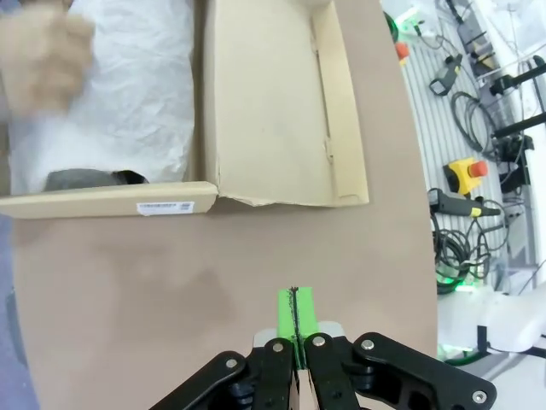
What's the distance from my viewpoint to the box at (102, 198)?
0.207 meters.
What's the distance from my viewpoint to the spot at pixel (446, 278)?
0.585 meters.
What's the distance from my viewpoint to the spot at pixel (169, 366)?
0.312 meters.
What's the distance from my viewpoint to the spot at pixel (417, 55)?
0.701 meters.
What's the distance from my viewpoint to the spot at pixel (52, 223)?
0.281 meters.
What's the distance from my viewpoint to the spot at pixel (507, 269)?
0.718 meters.
